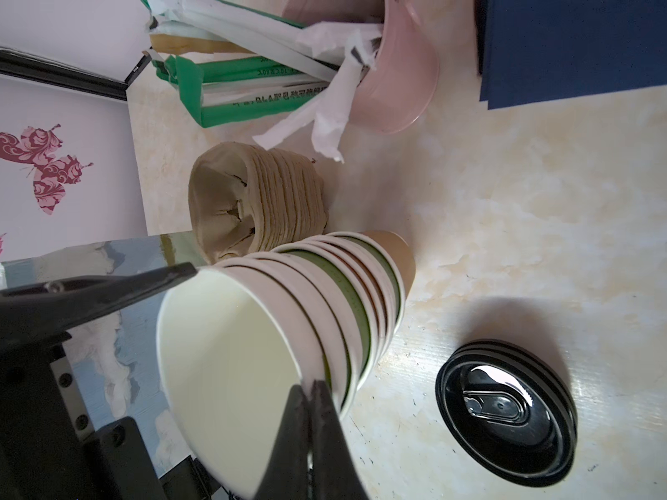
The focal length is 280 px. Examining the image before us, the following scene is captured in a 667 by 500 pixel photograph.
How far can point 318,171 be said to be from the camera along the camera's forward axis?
350mm

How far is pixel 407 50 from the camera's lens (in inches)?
7.72

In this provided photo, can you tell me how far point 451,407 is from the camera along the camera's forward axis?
0.261 meters

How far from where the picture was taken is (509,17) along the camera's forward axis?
17.5 centimetres

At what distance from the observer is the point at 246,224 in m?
0.300

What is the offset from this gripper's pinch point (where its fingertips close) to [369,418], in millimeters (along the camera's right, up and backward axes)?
(51, -146, -261)

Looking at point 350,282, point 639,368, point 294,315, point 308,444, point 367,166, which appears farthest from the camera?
point 367,166

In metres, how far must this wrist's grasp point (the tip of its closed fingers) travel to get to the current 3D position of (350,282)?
0.049

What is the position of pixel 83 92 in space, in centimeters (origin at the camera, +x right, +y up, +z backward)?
(-59.3, 34.8, -60.3)

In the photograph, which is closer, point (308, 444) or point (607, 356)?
point (308, 444)

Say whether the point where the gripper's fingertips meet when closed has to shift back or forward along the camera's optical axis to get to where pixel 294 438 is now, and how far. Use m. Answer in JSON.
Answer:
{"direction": "back", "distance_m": 0.026}

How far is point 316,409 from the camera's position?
0.263 feet

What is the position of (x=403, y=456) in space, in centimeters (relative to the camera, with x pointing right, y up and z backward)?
(7.9, -22.1, -33.7)

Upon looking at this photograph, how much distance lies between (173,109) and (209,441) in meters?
0.585

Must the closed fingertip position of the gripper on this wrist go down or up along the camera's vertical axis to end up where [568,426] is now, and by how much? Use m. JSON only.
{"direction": "down", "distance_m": 0.062}

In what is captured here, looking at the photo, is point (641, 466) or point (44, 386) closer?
point (44, 386)

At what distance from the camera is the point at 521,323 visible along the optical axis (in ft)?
0.838

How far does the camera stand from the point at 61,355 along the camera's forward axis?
0.410ft

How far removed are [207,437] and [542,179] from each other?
0.278 m

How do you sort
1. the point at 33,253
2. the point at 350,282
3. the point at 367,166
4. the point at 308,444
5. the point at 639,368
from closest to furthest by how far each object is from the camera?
the point at 308,444 < the point at 350,282 < the point at 639,368 < the point at 367,166 < the point at 33,253

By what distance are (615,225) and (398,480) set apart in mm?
324

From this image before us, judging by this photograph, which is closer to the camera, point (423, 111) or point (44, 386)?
point (44, 386)

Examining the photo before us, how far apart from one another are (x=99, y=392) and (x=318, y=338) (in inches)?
10.28

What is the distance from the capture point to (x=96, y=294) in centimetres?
9.4

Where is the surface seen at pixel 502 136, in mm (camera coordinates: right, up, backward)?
(140, 89, -244)

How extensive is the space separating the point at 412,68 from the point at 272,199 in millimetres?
145

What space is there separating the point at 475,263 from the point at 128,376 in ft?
1.128
